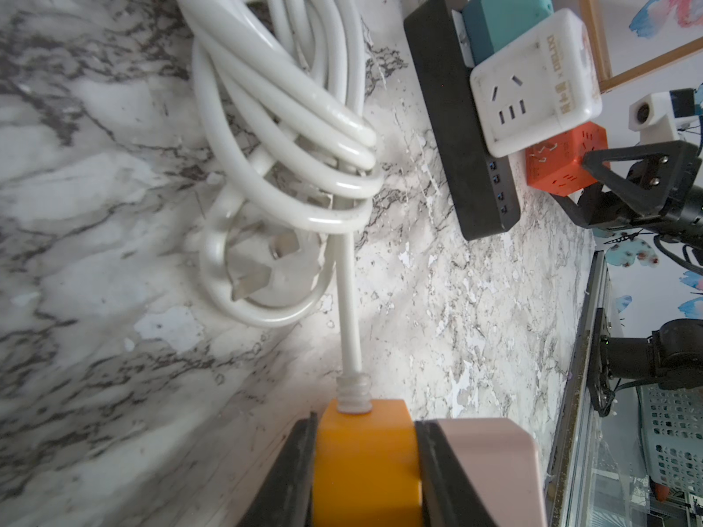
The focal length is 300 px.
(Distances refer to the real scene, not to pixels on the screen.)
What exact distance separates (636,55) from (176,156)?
799 millimetres

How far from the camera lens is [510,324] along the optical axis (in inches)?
10.42

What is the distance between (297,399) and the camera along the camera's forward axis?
0.389 ft

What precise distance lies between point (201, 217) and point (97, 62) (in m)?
0.048

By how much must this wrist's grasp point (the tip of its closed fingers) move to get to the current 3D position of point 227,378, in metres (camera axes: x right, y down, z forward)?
(-0.046, -0.015, 0.008)

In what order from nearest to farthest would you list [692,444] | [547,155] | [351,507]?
[351,507]
[547,155]
[692,444]

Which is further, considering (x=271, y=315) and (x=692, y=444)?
(x=692, y=444)

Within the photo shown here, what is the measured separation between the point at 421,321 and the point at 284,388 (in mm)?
94

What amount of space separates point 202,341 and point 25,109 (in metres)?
0.072

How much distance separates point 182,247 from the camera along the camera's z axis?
0.323 ft

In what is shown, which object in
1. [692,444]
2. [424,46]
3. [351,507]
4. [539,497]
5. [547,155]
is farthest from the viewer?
[692,444]

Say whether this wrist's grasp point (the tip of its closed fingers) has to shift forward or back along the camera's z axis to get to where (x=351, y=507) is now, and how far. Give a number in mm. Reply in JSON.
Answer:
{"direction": "back", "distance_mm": 21}

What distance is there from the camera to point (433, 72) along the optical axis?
0.209m

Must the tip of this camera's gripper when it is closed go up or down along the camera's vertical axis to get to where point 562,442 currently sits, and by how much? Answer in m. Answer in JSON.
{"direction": "down", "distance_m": 0.144}

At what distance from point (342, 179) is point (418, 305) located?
0.359 ft

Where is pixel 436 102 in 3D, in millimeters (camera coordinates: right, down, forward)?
(61, -108, 213)

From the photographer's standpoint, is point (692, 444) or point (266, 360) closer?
point (266, 360)

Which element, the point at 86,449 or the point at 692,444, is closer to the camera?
the point at 86,449

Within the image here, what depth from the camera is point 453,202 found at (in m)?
0.224

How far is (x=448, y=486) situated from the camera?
6.4 cm

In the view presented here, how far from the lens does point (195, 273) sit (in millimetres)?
100

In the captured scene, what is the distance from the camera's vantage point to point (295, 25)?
10.1 cm

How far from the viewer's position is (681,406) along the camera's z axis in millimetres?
656

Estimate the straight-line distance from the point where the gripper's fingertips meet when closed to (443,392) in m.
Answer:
0.108

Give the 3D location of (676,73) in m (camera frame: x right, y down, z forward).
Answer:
(0.569, -0.313, 0.498)

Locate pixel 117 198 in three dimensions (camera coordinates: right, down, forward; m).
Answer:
(-0.068, -0.018, 0.089)

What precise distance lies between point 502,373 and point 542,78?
0.203 m
